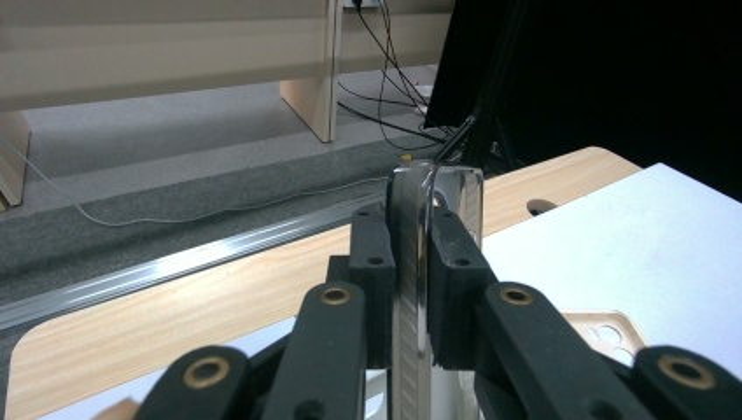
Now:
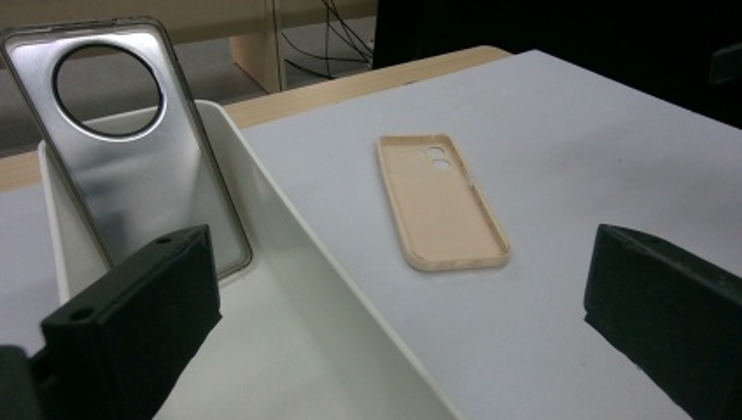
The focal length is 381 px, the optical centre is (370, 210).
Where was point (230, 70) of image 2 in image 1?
[277, 106]
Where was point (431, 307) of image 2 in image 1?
out of view
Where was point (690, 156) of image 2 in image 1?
out of view
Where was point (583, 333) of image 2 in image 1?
out of view
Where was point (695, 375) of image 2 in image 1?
on the gripper
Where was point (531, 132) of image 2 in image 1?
[705, 300]
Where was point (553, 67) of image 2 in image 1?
[691, 191]
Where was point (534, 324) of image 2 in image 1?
out of view
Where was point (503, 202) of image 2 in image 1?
out of view
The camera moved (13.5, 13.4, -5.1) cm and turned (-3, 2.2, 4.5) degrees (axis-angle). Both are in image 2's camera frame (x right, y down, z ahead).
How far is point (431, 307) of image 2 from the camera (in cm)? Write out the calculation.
Same point in image 1: out of view, so can't triangulate
Depth by eye ≈ 25.4 cm
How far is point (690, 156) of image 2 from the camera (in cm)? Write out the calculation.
Same point in image 1: out of view, so can't triangulate
Depth by eye ≈ 41.9 cm
